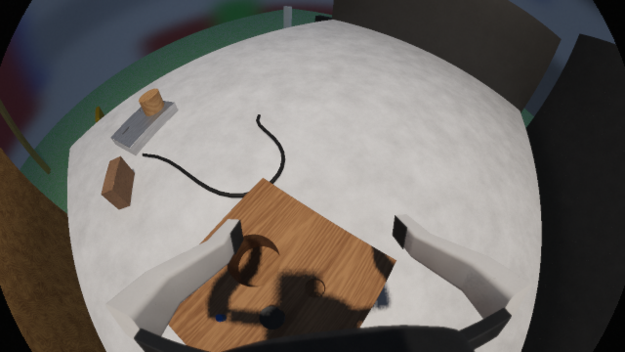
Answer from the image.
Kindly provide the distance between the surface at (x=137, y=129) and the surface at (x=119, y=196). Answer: ~0.18 m
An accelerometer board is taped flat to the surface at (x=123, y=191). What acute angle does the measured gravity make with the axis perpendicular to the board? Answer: ~90 deg
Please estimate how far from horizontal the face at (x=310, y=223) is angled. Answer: ~0 deg
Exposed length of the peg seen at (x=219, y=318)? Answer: ~0.01 m
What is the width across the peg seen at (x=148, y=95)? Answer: ~0.05 m
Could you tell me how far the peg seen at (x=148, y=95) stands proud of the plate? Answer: ~0.04 m
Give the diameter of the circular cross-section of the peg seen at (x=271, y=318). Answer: ~0.02 m
